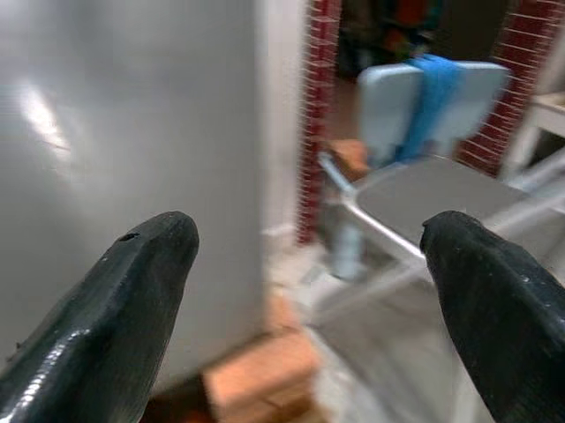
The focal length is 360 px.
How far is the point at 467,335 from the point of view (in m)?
0.08

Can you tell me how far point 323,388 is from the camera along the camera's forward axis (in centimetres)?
85.4

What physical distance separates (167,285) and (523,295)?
7.2 cm

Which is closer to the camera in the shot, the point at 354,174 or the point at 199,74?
the point at 199,74

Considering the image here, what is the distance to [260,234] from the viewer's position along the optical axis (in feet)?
1.86

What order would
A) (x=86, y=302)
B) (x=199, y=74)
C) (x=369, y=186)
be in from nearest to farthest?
1. (x=86, y=302)
2. (x=199, y=74)
3. (x=369, y=186)

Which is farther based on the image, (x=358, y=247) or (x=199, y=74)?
(x=358, y=247)

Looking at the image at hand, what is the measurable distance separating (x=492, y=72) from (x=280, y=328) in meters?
0.78

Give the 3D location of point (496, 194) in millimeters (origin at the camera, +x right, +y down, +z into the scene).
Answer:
(485, -29, 809)

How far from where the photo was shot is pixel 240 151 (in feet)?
1.53

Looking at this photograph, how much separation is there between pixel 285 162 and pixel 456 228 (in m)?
0.95

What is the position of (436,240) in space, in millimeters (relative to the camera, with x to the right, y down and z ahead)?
(41, 9, 96)

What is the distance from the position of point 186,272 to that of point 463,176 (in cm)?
89.3

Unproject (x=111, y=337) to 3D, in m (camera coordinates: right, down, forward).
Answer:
(-0.028, 0.022, 0.060)

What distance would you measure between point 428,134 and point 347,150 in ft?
0.81

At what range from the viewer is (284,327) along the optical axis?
77.2cm

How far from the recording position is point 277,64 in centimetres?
87.1

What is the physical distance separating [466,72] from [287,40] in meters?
0.42

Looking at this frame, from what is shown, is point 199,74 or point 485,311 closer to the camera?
point 485,311

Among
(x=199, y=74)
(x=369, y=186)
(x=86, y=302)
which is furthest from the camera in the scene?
(x=369, y=186)

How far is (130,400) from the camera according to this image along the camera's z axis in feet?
0.22

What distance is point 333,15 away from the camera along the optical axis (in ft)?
2.81

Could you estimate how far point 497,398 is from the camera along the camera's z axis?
7.0 centimetres
